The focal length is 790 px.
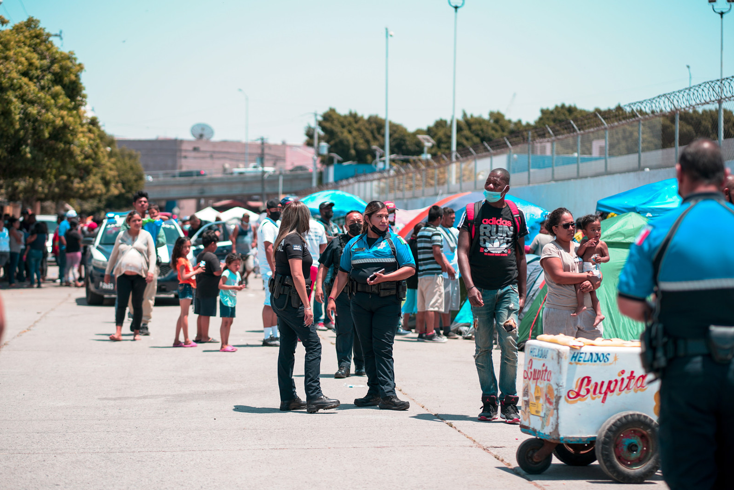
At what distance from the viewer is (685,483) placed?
3063 millimetres

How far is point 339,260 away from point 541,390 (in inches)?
163

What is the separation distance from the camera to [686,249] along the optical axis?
10.2ft

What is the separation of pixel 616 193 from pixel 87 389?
46.1 feet

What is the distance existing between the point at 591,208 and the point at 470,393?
1255 centimetres

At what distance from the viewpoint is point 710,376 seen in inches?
120

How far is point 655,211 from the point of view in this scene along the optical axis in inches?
453

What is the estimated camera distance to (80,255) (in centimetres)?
2217

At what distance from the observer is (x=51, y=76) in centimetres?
2427

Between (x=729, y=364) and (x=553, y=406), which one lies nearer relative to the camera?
(x=729, y=364)

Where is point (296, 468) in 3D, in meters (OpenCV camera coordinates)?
(-0.46, 1.45, 5.14)

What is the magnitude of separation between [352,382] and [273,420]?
6.68ft

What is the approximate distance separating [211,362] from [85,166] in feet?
76.4

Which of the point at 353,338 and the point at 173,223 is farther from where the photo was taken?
the point at 173,223

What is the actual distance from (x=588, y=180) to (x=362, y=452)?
15384mm

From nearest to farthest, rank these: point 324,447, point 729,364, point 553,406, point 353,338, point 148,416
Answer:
point 729,364 < point 553,406 < point 324,447 < point 148,416 < point 353,338

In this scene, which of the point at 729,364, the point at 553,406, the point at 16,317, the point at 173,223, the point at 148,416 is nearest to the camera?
the point at 729,364

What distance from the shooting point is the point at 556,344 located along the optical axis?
16.2 feet

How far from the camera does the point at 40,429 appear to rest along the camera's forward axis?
624 centimetres

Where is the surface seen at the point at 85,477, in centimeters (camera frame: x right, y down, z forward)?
(-175, 145, 493)

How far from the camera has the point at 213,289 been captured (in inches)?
438

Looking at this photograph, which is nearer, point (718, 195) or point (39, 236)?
point (718, 195)

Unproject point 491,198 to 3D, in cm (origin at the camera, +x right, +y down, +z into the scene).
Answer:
(101, -38, 645)
